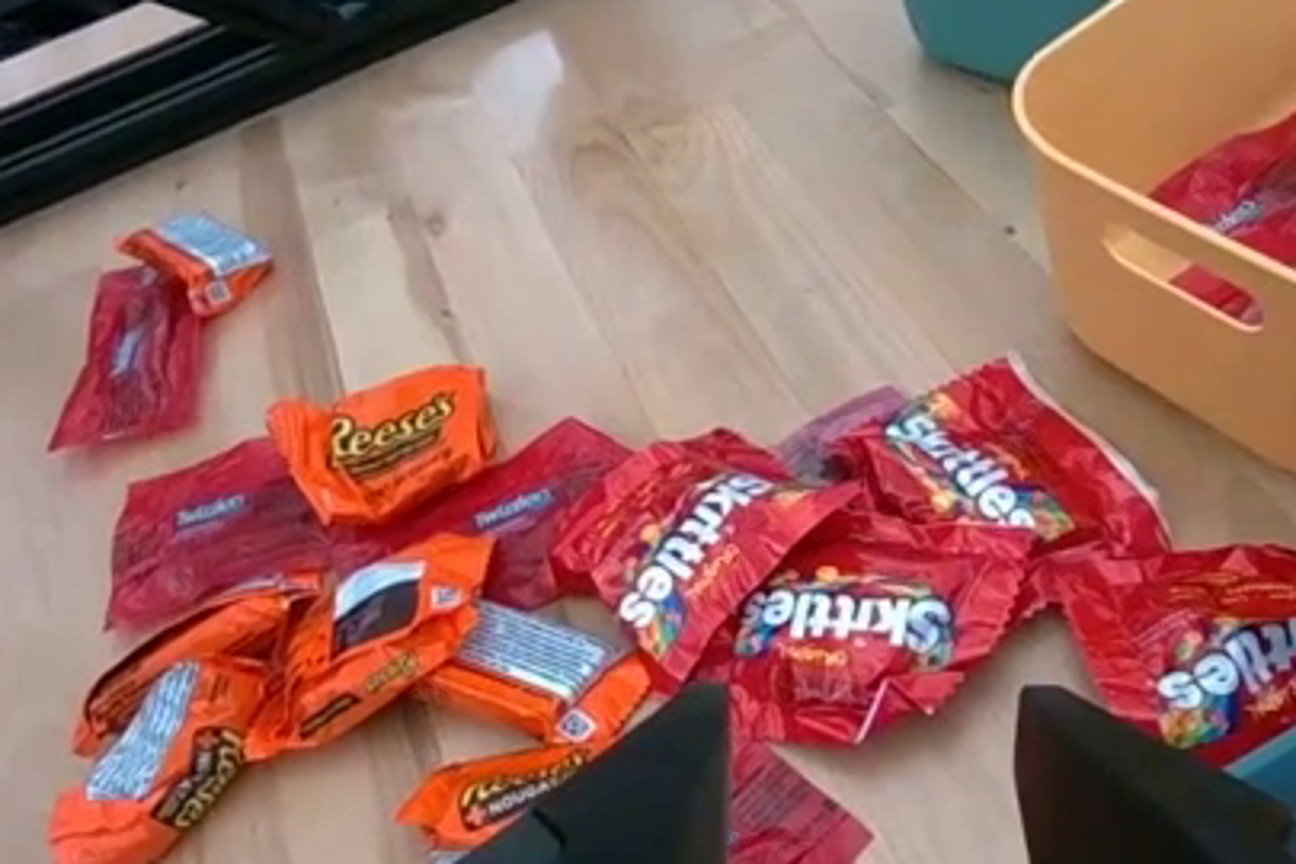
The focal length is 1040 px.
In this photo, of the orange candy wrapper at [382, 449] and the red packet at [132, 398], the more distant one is the red packet.
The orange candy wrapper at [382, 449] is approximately 2.5 inches in width.
